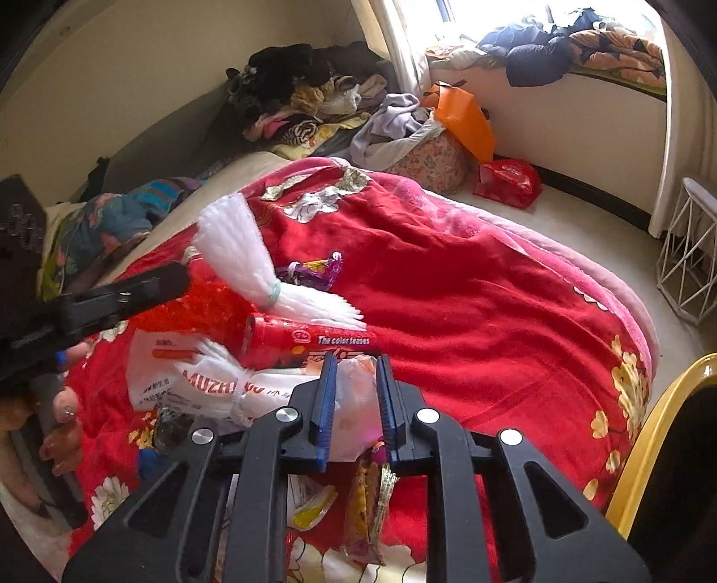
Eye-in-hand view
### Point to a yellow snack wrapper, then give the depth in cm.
column 370, row 502, 10.9 centimetres

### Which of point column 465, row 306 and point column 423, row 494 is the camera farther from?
point column 465, row 306

